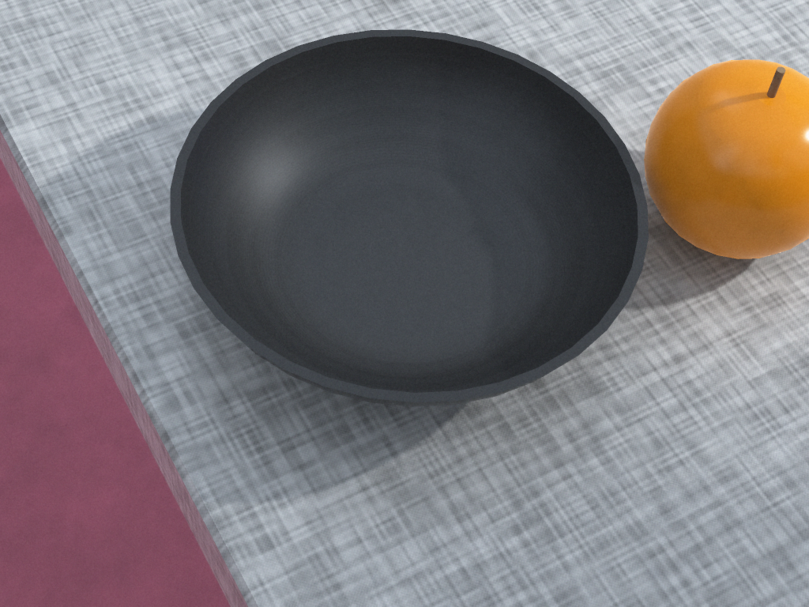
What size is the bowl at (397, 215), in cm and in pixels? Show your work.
Actual span ≈ 13.5 cm
Edges: (175, 164), (640, 271)
Span in pixels = sqrt((640 - 175)^2 + (271 - 164)^2) = 477 px
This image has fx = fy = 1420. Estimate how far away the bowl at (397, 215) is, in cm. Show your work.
Distance from the camera = focal length * actual span / span in pixels = 1420 * 13.5 / 477 = 40.2 cm
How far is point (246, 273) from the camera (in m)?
0.413
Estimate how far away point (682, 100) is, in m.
0.417
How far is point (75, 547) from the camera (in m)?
1.134
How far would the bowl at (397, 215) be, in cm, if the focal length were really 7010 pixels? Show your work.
Distance from the camera = focal length * actual span / span in pixels = 7010 * 13.5 / 477 = 198.4 cm
